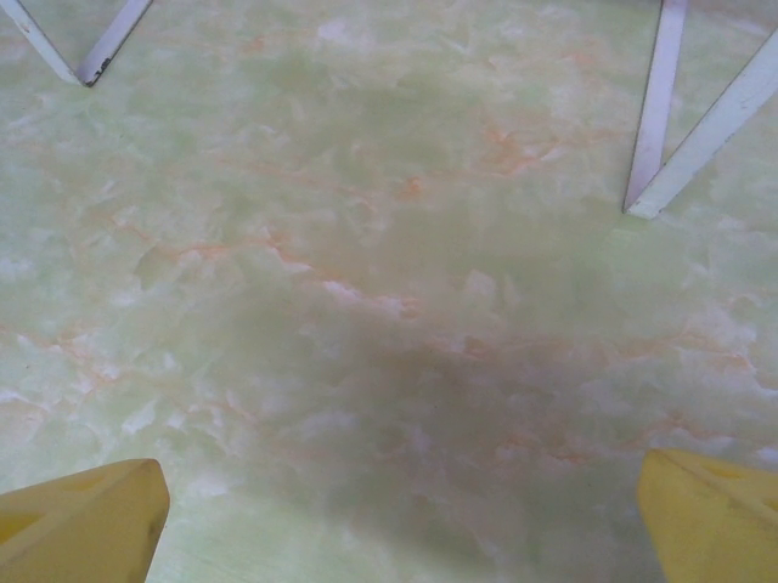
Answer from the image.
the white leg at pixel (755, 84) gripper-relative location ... right: 102 millimeters, up: 70 millimeters, forward: 77 millimeters
